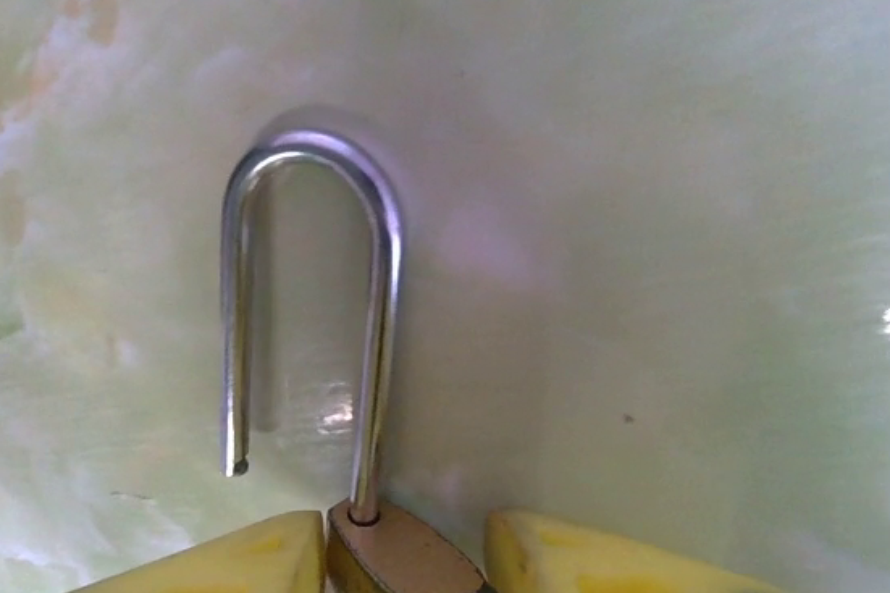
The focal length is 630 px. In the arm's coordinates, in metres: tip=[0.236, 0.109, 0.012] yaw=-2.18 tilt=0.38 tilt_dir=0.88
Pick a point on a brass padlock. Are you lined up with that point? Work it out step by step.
Brass padlock: at (401, 588)
Where the gripper would land: (413, 536)
Error right in the image ~ 0.002 m
Error up in the image ~ 0.002 m
Image right, in the arm's axes = (cos(yaw), sin(yaw)) = (cos(-2.18), sin(-2.18)) = (-0.572, -0.820)
Image up, in the arm's axes = (-sin(yaw), cos(yaw)) = (0.820, -0.572)
Move = error right * image right + error up * image up = 0.002 * (-0.572, -0.820) + 0.002 * (0.820, -0.572) = (0.000, -0.003) m
New position = tip + move = (0.236, 0.109) + (0.000, -0.003) = (0.236, 0.106) m
Distance to move = sqrt(0.000**2 + (-0.003)**2) = 0.003 m
Lined up (within 0.02 m)? 0.003 < 0.02, so yes
